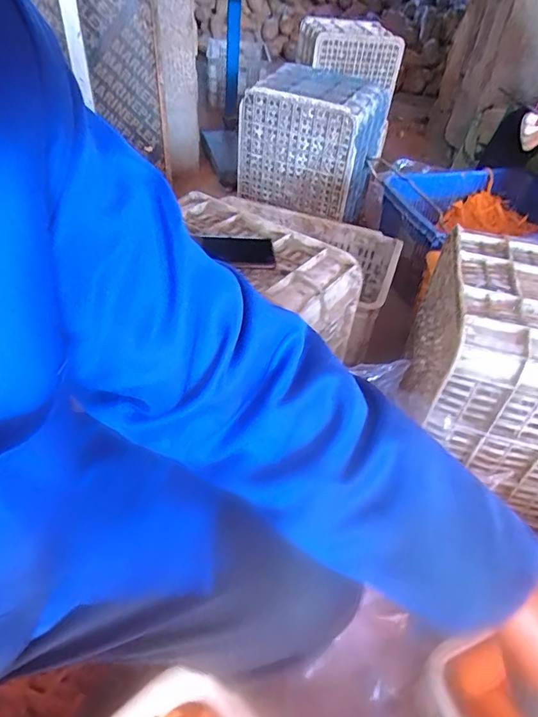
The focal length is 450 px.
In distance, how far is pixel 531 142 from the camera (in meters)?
1.268

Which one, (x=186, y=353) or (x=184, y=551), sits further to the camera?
(x=184, y=551)

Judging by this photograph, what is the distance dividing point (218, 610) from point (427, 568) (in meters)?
0.154

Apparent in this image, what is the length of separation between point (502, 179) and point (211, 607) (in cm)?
171.1

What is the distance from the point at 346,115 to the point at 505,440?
0.921 meters

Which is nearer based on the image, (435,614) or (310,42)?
(435,614)

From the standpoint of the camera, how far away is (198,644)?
0.339m

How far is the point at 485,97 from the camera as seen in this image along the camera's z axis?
170.5cm

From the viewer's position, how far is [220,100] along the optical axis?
249.0 cm

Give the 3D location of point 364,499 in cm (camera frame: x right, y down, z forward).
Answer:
(6.0, 8.8, 28.3)

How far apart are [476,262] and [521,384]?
0.221 m

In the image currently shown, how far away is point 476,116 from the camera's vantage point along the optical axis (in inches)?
70.98

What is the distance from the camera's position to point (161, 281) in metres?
0.242

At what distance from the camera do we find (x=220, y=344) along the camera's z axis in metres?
0.269

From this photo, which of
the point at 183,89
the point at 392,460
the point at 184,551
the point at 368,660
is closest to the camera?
the point at 392,460

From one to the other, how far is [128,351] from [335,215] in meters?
1.203

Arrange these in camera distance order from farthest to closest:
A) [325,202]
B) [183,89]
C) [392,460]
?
[183,89]
[325,202]
[392,460]

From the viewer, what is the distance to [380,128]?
143.8 cm

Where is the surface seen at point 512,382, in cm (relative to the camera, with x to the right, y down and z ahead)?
(28.9, 2.9, 53.4)

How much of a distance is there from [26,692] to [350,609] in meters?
0.574

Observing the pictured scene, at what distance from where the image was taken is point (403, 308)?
4.526ft

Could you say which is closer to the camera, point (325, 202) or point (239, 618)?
point (239, 618)

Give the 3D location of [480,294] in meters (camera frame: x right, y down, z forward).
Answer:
(0.281, -0.085, 0.600)
